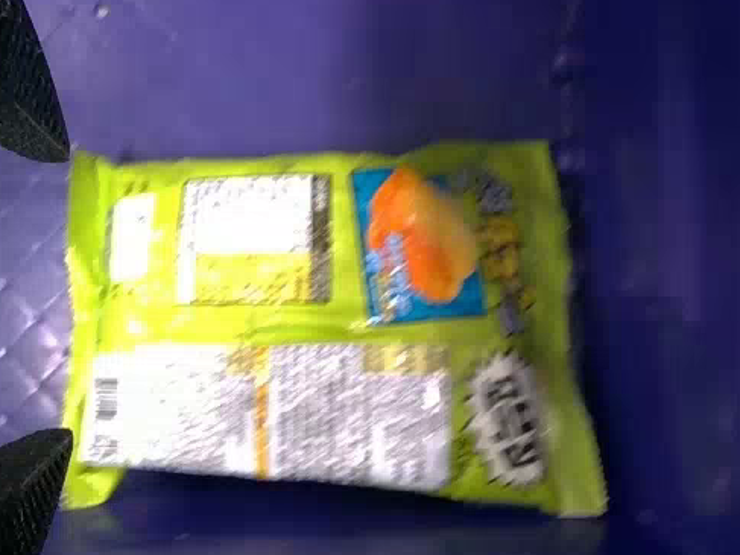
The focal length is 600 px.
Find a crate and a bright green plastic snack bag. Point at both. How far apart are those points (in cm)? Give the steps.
Crate: at (625, 49), depth: about 23.5 cm
Bright green plastic snack bag: at (321, 318), depth: about 24.3 cm
Difference in the image plane: about 16.1 cm
Depth difference = 24.3 - 23.5 = 0.8 cm
Total distance = sqrt(difference in the image plane^2 + depth difference^2) = sqrt(16.1^2 + 0.8^2) = 16.1 cm
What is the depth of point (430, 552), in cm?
20.7
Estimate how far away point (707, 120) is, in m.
0.187
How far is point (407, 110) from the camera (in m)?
0.292
